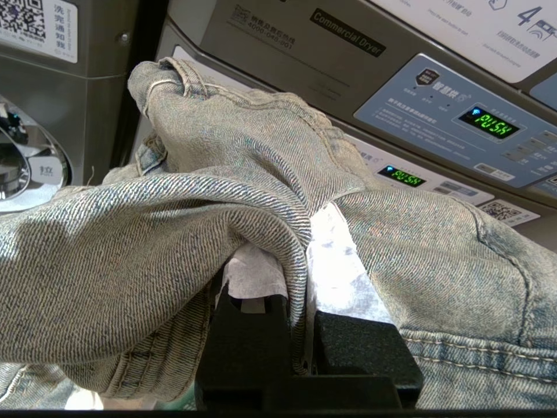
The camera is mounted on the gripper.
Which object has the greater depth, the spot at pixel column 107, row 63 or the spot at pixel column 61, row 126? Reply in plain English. The spot at pixel column 61, row 126.
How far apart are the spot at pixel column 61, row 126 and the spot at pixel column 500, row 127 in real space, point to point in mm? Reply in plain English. Estimated: 603 millimeters.
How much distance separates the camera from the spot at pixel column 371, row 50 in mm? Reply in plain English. Its depth is about 369 millimeters.
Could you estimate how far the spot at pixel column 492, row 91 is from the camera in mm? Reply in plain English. Approximately 400 millimeters.
